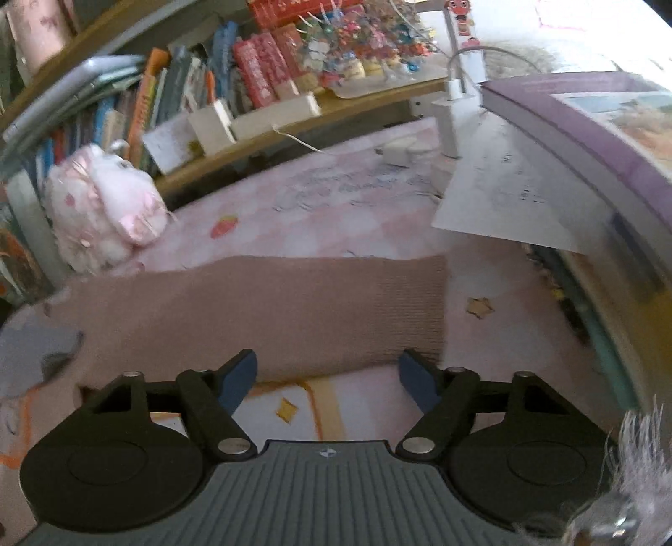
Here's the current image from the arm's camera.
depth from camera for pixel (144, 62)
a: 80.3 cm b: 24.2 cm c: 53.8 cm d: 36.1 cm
d
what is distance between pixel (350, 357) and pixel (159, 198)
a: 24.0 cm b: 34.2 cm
b
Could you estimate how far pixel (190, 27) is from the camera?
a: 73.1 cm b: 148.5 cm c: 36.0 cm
c
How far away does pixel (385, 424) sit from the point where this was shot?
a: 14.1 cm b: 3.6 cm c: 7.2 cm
a
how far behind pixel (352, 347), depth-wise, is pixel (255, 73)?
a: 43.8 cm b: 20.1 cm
b
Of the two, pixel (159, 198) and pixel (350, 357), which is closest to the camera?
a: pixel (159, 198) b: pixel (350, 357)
b
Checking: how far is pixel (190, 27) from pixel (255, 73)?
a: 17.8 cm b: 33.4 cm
a
